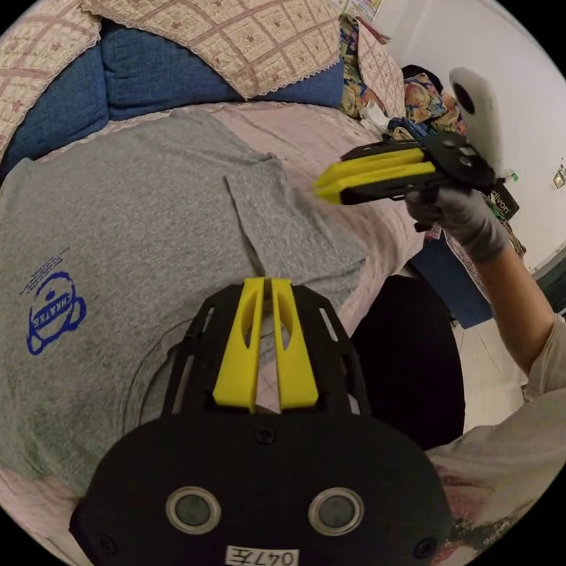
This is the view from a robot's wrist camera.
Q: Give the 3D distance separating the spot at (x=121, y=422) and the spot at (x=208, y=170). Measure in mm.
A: 358
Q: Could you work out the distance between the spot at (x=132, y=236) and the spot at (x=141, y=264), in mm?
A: 46
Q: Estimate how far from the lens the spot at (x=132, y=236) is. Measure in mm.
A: 200
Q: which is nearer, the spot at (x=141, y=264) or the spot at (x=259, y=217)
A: spot at (x=141, y=264)
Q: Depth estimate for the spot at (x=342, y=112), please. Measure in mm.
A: 885
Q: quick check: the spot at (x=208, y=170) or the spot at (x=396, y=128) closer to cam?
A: spot at (x=208, y=170)
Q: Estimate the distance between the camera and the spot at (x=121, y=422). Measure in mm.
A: 119
